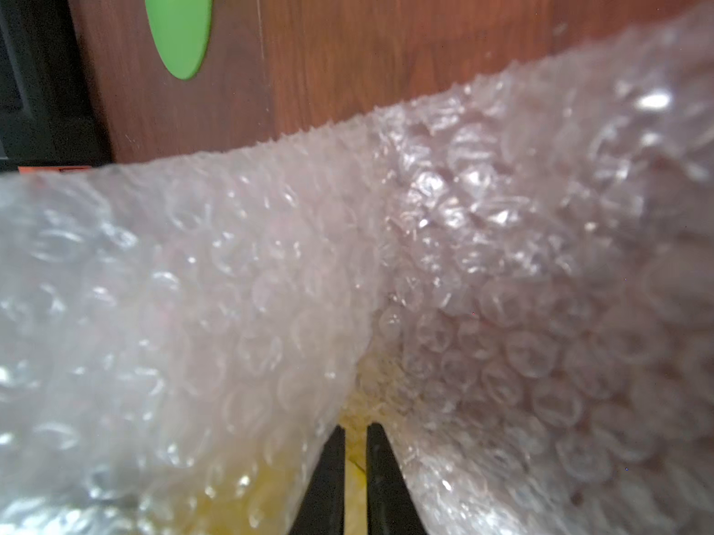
sideways move needed to align with the bubble wrap at 550,226? A rough figure will do.
4 centimeters to the right

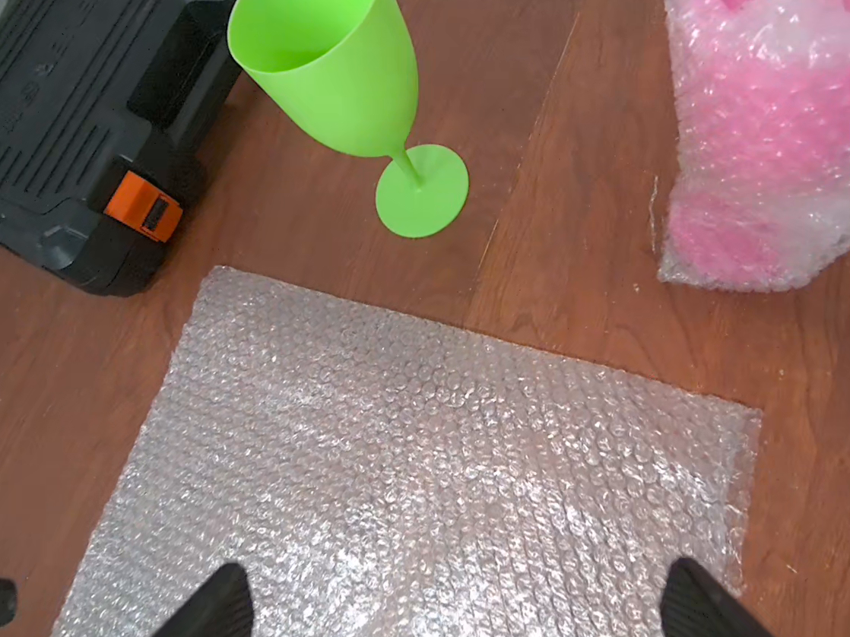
sideways move needed to align with the green goblet? A rough figure will do.
7 centimeters to the left

